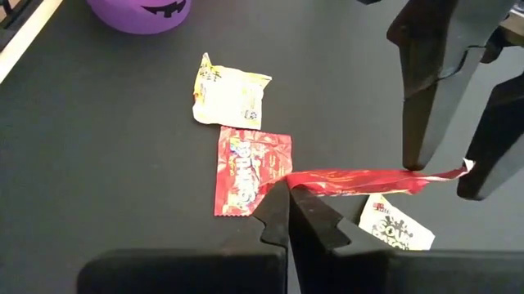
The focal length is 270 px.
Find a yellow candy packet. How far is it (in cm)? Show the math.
Pixel: (228, 92)
Endpoints: (194, 86), (261, 100)
Span in the image = sqrt((261 - 194)^2 + (100 - 86)^2) = 68 px
Physical span: about 7.0 cm
Distance = focal length * physical span / span in the image = 270 * 7.0 / 68 = 27.8 cm
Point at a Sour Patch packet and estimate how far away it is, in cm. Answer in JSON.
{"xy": [255, 163], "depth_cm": 25.4}
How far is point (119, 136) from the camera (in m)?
0.244
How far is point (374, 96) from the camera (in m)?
0.323
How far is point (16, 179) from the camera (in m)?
0.214
